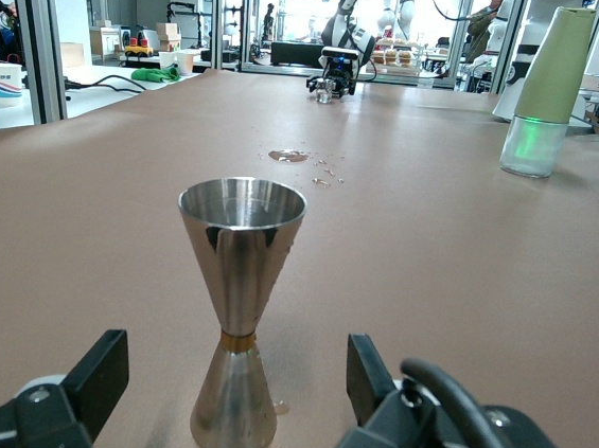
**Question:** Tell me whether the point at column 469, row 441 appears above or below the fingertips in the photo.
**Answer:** Below.

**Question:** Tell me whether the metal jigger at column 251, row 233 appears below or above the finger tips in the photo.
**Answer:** Above.

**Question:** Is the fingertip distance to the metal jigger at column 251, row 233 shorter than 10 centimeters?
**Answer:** Yes.

